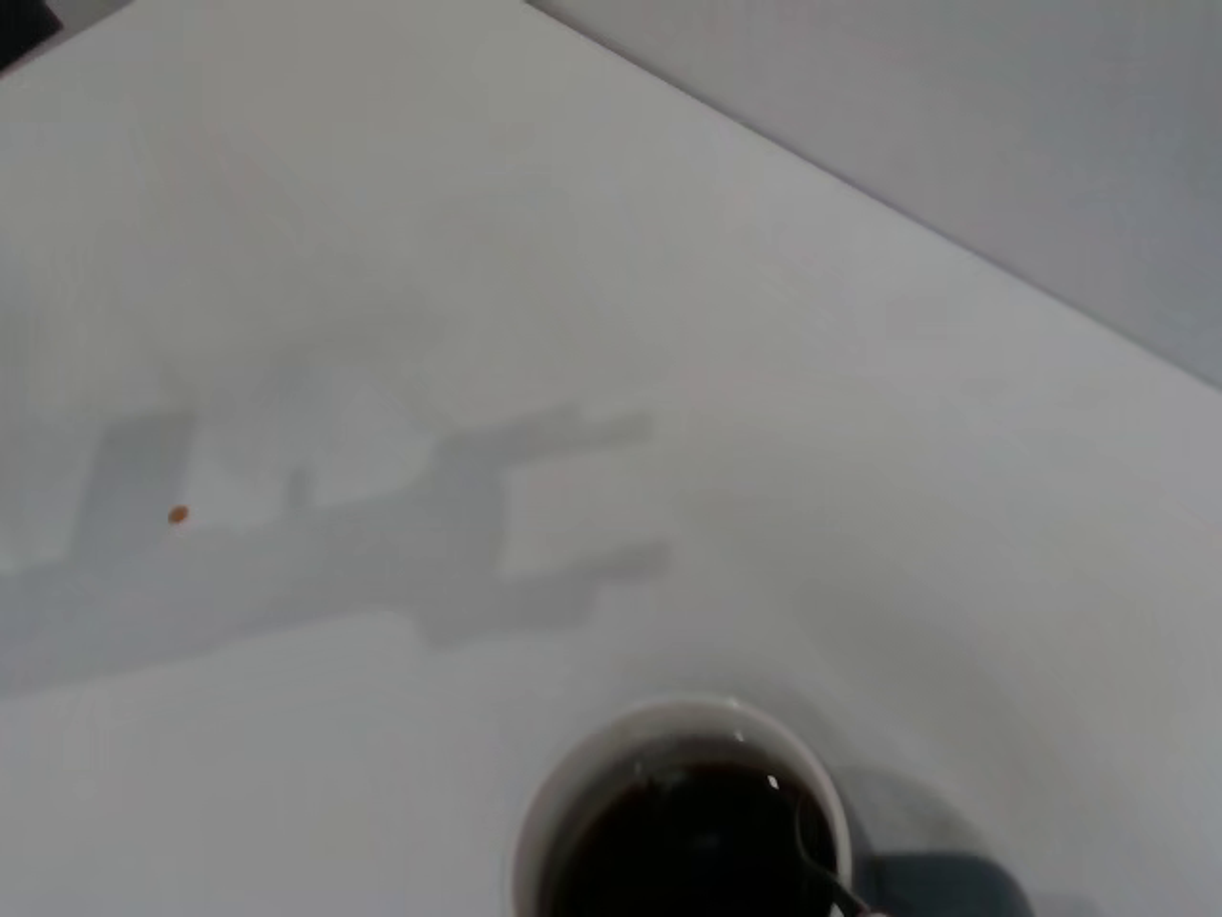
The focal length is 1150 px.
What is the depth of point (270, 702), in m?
0.411
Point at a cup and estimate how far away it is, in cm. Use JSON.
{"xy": [573, 810], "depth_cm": 29.4}
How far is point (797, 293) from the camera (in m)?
0.470
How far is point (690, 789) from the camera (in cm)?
30.2
